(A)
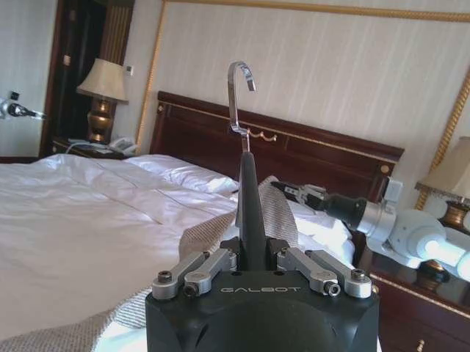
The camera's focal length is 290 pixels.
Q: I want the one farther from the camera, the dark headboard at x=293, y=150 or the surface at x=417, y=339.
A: the dark headboard at x=293, y=150
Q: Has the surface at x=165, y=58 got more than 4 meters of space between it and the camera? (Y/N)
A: N
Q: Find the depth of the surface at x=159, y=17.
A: 2.53 meters
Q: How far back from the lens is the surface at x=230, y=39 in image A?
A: 2.24 meters
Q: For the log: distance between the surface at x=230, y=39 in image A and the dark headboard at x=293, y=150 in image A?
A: 1.02 meters
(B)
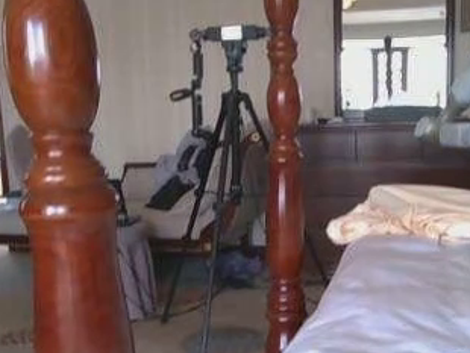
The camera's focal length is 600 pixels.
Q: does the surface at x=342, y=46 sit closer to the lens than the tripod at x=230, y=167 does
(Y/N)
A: N
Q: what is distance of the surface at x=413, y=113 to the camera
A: 3.34 meters
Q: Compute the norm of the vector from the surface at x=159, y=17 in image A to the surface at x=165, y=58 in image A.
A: 0.37 meters
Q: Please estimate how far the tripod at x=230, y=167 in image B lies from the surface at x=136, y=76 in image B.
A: 1.79 meters
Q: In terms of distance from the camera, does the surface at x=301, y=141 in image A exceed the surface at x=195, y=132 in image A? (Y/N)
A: N
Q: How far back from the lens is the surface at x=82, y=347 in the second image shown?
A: 0.55 meters
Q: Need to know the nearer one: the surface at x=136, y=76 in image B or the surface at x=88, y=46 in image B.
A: the surface at x=88, y=46 in image B
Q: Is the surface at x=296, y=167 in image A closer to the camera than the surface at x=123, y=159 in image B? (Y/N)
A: Y
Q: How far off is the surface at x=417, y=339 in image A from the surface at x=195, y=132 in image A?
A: 1.94 meters
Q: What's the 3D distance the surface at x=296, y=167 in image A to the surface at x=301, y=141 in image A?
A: 0.18 meters
